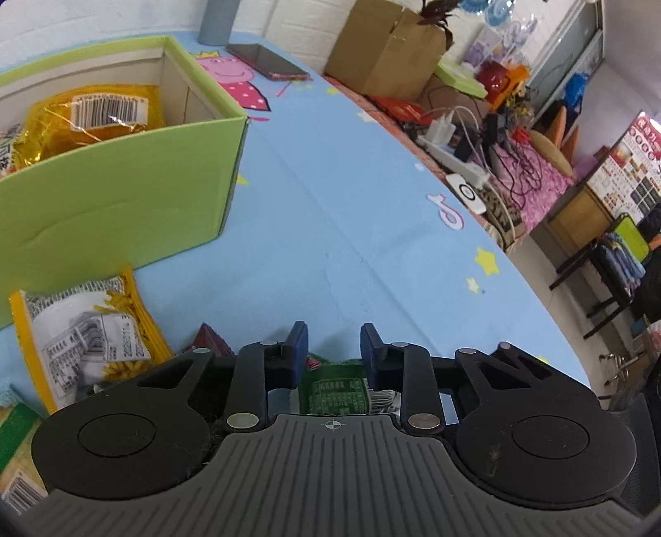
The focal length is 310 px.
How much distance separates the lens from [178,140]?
11.3 centimetres

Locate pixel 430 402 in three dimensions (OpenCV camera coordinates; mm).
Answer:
(23, 35, 67)

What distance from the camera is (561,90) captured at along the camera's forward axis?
6.418 feet

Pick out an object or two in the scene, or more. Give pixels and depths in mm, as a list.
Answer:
- yellow packet [91, 331]: 104 mm
- gold packet [95, 116]: 124 mm
- power strip [455, 161]: 618 mm
- cardboard box [384, 54]: 606 mm
- phone [269, 62]: 406 mm
- green box [124, 198]: 115 mm

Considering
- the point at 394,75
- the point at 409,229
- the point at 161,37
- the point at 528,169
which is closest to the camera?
the point at 161,37

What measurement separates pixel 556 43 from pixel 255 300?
7.572ft

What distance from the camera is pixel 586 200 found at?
182.7 cm

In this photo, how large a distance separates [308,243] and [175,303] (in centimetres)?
10.6

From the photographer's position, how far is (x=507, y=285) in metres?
0.306

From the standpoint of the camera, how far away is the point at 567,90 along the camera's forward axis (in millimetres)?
1930

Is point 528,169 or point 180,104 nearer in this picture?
point 180,104

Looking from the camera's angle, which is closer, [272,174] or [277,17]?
[272,174]

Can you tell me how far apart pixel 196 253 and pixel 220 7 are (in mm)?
471

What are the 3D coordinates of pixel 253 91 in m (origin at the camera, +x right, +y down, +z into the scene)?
(-0.107, -0.212, 0.340)

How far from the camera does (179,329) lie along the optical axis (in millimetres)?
151

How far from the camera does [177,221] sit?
153 millimetres

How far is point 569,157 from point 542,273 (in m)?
1.506

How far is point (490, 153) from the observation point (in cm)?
73.0
